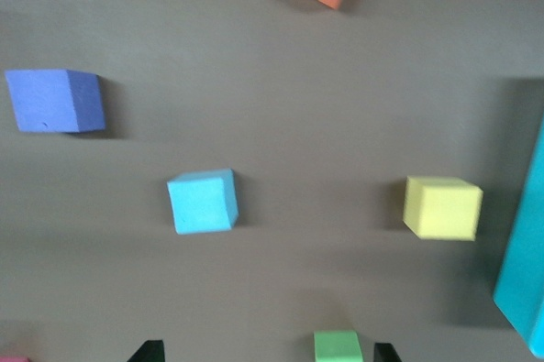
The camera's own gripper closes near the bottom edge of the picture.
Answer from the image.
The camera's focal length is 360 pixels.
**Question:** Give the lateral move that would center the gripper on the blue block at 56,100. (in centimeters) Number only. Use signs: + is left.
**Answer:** 23.2

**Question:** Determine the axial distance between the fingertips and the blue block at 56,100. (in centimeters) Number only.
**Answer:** 21.8

